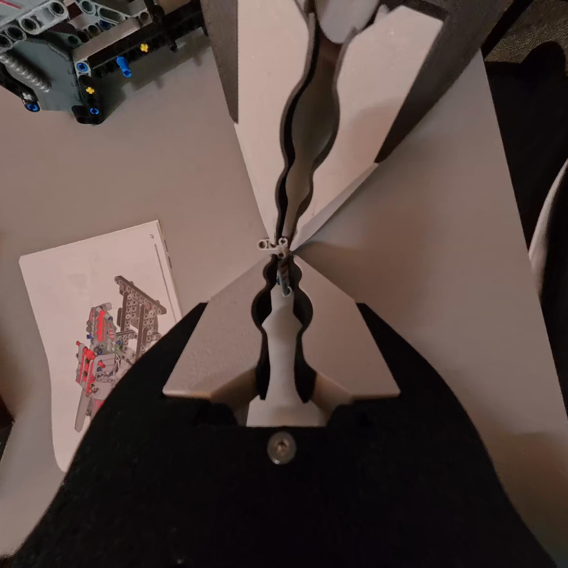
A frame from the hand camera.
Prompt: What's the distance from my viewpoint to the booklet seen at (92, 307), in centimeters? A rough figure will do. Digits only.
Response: 19

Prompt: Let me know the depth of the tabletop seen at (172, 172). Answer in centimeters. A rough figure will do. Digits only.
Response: 17

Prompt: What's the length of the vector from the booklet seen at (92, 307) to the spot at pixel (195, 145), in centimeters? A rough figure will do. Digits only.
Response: 15

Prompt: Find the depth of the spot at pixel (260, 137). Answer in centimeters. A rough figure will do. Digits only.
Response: 10

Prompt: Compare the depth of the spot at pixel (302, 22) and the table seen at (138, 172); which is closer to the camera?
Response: spot at pixel (302, 22)

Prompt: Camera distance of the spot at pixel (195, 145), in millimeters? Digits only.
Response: 171

